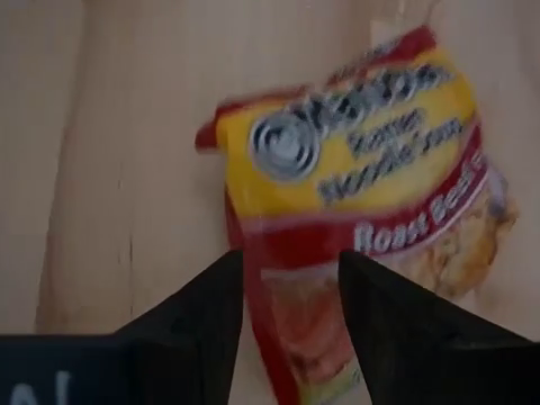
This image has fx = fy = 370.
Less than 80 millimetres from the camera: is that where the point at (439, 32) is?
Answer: no
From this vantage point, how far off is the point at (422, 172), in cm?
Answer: 12.8 centimetres
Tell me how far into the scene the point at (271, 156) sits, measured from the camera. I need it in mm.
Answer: 108 millimetres
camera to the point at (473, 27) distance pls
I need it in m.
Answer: 0.207 metres
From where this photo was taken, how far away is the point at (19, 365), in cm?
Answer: 3.4 centimetres
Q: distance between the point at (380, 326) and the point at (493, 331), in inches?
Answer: 0.9 inches
